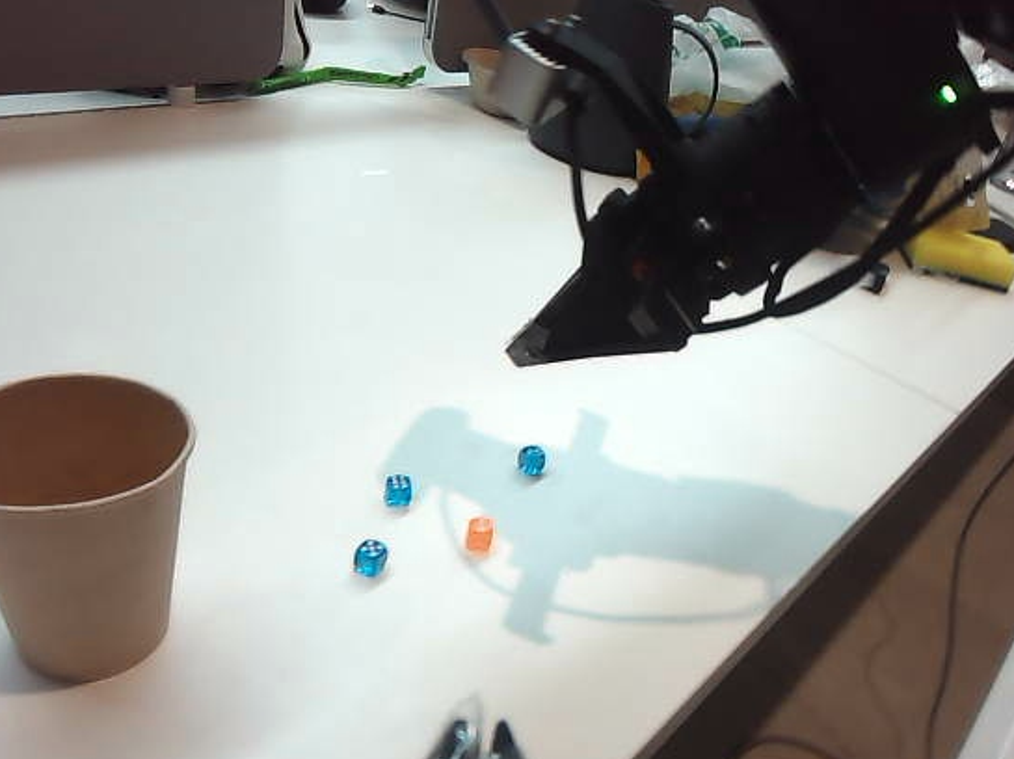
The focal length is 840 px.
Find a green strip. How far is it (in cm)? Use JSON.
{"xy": [322, 75], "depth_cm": 95.1}
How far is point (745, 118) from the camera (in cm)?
30.8
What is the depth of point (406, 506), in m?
0.42
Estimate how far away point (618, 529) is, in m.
0.44
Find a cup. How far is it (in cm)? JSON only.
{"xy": [66, 466], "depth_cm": 31.0}
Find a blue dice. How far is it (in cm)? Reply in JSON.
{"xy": [371, 553], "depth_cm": 37.5}
